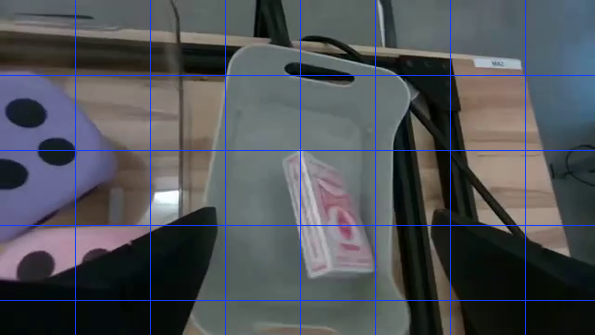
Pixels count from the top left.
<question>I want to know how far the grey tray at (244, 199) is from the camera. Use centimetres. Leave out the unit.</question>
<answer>26.4</answer>
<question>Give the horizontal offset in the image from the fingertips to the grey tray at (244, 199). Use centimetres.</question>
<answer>left 5.9</answer>
